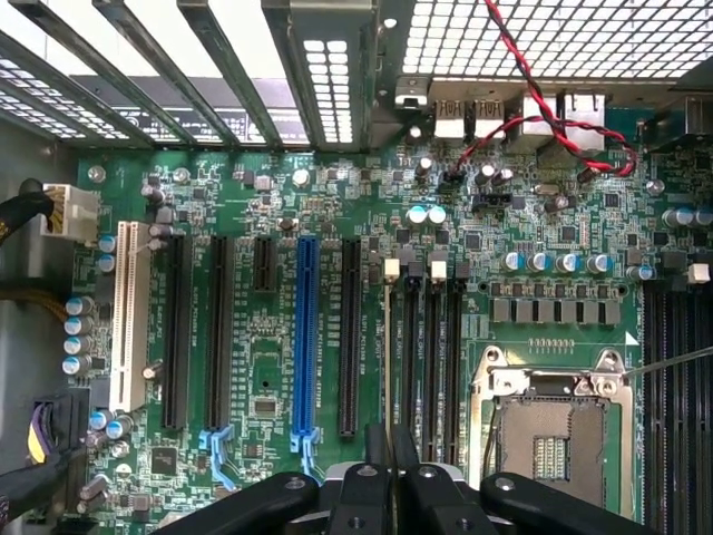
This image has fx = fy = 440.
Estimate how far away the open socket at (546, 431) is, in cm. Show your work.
True span ≈ 7.7 cm
Endpoints: (471, 430), (633, 433)
Span in pixels = sqrt((633 - 471)^2 + (433 - 430)^2) = 162 px
Distance = focal length * true span / span in pixels = 440 * 7.7 / 162 = 20.9 cm
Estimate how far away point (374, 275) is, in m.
0.210
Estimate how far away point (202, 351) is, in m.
0.209
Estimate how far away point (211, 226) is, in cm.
21.2
